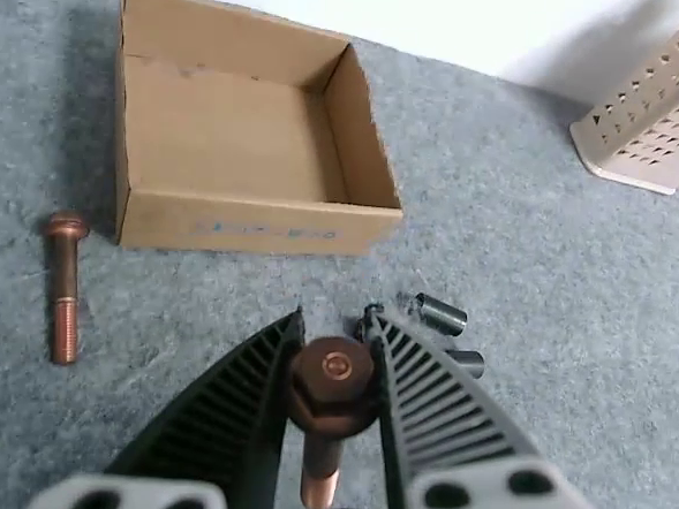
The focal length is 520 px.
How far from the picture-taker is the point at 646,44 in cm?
55.4

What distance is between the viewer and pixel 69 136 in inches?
11.67

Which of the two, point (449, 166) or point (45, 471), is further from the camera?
point (449, 166)

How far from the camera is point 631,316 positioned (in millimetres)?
444

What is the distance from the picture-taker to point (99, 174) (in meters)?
0.293

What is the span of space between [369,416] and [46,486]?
17.4cm

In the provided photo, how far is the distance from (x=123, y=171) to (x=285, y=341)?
0.182m

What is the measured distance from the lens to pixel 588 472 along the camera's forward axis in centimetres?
33.9

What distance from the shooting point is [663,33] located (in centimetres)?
54.6

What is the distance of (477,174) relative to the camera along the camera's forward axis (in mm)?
451

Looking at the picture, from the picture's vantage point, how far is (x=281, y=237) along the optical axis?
297 millimetres

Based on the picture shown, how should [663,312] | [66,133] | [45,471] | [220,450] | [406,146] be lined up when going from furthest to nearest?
[663,312], [406,146], [66,133], [45,471], [220,450]

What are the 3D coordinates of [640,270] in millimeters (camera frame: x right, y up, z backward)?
(282, -15, -487)

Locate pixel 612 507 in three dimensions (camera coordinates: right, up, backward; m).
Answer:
(0.175, -0.162, -0.334)

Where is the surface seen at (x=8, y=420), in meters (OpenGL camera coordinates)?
(-0.136, -0.069, -0.217)

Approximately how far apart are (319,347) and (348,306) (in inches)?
8.25

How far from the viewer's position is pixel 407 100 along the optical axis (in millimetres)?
460

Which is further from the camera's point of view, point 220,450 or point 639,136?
point 639,136

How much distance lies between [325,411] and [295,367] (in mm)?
11

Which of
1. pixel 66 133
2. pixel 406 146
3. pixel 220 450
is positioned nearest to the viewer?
pixel 220 450

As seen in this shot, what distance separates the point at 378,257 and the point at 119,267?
16.3cm

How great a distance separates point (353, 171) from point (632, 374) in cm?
27.0

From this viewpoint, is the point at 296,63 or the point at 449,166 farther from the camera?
the point at 449,166
